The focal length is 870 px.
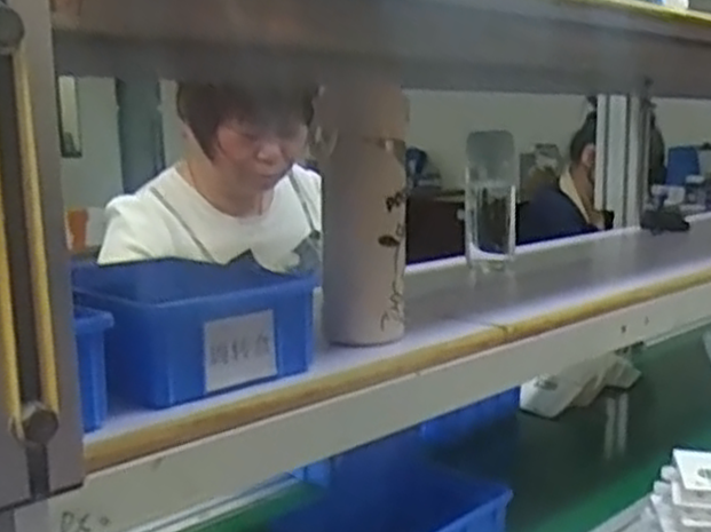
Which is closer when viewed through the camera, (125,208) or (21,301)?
(21,301)

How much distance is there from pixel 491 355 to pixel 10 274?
413 millimetres

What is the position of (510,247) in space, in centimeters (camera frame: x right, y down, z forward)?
(18.0, -2.1, 100.9)

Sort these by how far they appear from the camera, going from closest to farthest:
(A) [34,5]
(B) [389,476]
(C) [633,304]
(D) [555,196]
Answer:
(A) [34,5], (C) [633,304], (B) [389,476], (D) [555,196]

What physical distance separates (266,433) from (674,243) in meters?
0.963

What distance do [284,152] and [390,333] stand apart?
586mm

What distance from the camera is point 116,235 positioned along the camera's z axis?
3.857 feet

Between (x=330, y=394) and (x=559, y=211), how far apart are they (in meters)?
1.586

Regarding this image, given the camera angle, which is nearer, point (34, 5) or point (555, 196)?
point (34, 5)

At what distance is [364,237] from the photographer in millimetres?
639

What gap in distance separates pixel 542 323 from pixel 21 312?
1.562 ft

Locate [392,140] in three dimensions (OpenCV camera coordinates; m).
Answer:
(0.027, -0.092, 0.642)

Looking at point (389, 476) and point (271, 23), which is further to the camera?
point (389, 476)

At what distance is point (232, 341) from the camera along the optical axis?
0.535m

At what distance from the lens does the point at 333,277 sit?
66.1 centimetres

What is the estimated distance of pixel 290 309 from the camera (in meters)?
0.564

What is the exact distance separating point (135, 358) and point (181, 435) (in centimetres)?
5.0

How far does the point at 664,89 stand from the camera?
1.389 meters

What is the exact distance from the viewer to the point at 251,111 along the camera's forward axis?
113.8 cm

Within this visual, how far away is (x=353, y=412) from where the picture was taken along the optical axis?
573 millimetres

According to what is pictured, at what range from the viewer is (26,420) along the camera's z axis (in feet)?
1.128

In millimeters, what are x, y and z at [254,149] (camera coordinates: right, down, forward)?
(-134, -156, 1177)

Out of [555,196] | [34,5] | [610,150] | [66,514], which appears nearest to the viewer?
[34,5]
